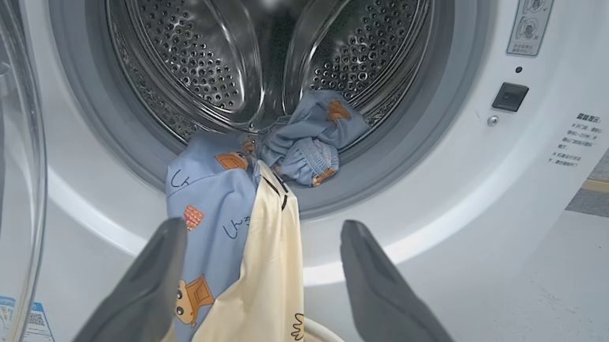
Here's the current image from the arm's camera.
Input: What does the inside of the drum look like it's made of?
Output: It looks like it's made of shiny metal.
Input: Give an estimate of the distance between the blue sticker at pixel (40, 327) and pixel (416, 140).
Output: 496 mm.
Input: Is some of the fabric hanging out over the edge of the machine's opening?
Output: Yes, some of the fabric is draped out over the edge.
Input: Checking: how far is pixel (231, 77) from my camera right now?
Output: 676 mm.
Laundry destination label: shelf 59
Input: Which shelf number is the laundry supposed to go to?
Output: The laundry should go to shelf 59.
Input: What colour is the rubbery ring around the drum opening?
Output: The ring is grey.
